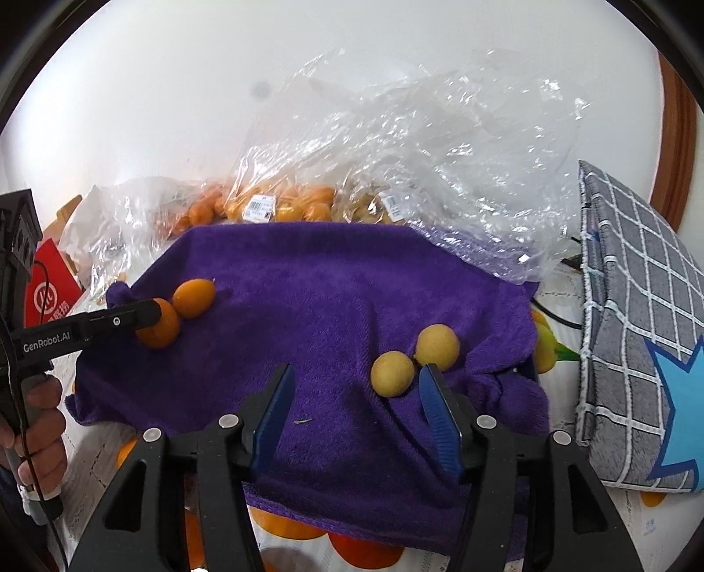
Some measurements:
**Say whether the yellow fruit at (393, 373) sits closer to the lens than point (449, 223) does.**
Yes

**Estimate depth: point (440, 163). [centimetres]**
22.7 centimetres

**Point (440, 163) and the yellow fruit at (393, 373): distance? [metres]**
0.200 metres

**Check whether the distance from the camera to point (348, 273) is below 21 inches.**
Yes

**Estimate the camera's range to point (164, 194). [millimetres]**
308 millimetres

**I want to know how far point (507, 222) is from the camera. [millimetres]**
192 millimetres

